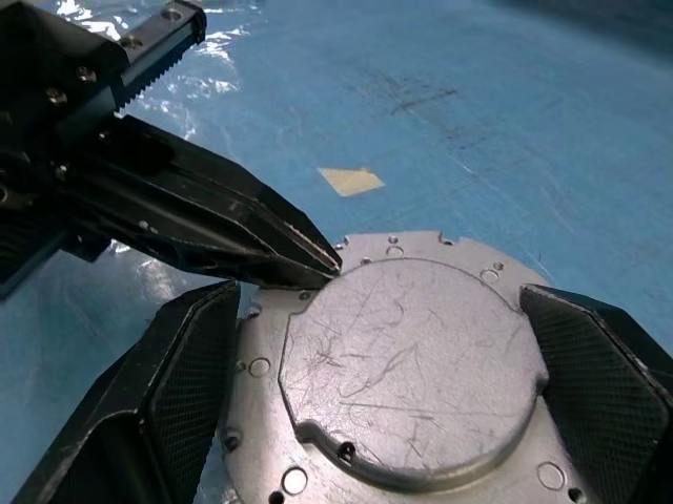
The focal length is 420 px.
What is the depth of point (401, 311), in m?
0.093
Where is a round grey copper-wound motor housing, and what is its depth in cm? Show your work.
Pixel: (389, 385)
Opposite edges: (238, 368), (545, 368)
Apparent size = 545 - 238 = 307 px
Physical size: about 6.4 cm
Distance from the camera = focal length * physical size / apparent size = 420 * 6.4 / 307 = 8.8 cm
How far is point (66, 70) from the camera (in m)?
0.093
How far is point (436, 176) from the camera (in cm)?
21.5
